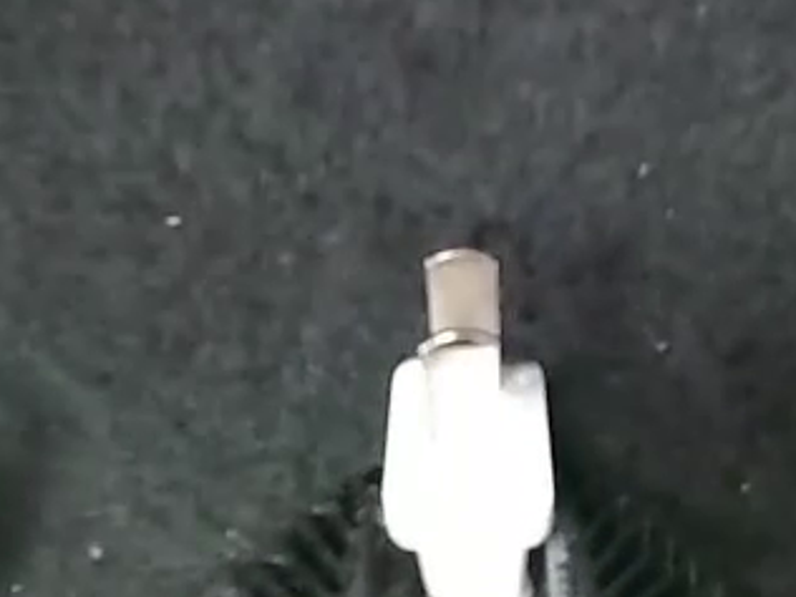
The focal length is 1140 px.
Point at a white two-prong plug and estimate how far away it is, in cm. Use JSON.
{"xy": [464, 462], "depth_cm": 10.4}
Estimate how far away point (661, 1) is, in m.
0.09
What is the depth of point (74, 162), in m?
0.10
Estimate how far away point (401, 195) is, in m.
0.10
